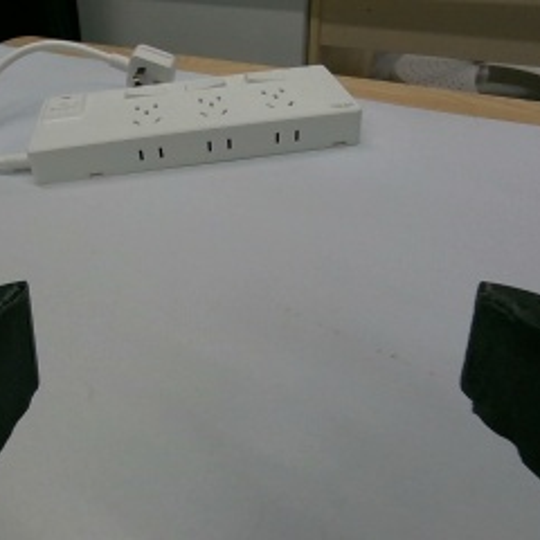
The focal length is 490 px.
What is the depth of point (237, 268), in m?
0.24
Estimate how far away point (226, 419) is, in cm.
17.4
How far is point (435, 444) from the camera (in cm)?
16.0
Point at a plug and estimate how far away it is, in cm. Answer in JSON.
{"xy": [149, 70], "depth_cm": 38.6}
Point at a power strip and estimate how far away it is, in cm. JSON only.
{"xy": [275, 111], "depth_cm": 31.4}
